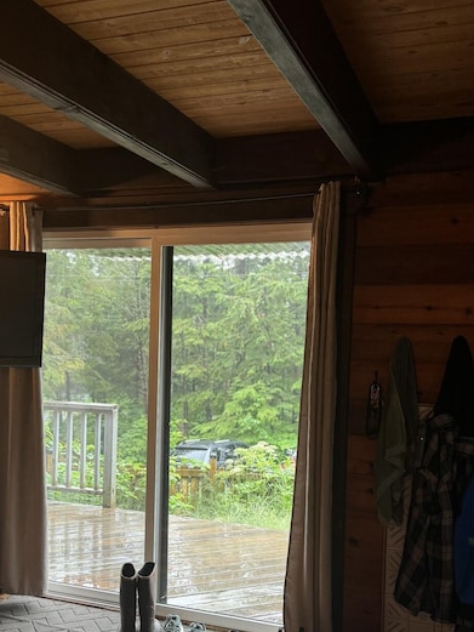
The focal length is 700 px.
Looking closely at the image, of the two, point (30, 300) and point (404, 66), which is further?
point (30, 300)

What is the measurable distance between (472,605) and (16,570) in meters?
2.22

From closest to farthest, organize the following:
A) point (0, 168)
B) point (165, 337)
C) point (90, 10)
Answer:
point (90, 10) → point (0, 168) → point (165, 337)

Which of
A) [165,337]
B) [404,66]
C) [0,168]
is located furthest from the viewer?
[165,337]

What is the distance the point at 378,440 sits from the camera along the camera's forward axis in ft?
9.99

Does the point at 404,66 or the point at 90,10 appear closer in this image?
the point at 90,10

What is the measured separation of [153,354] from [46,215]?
929 mm

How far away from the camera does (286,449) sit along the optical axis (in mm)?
3368

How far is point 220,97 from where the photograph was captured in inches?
107

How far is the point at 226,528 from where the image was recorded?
3.49 meters

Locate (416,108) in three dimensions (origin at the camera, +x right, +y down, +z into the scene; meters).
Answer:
(0.69, -0.80, 2.85)

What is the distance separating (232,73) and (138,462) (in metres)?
1.98

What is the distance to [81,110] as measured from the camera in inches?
86.1

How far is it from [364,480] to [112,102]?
1.91 metres

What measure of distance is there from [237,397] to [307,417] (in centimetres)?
45

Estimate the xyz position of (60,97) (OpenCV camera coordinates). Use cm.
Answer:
(-51, -63, 205)

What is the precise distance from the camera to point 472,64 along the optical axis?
7.87 feet

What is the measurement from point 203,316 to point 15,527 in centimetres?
147

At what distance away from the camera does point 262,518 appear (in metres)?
3.44

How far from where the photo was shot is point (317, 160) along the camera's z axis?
317 cm

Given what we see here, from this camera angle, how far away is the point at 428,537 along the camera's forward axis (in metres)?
2.96

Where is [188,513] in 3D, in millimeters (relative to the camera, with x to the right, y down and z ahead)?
(-248, 1015, 3511)

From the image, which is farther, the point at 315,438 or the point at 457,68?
the point at 315,438
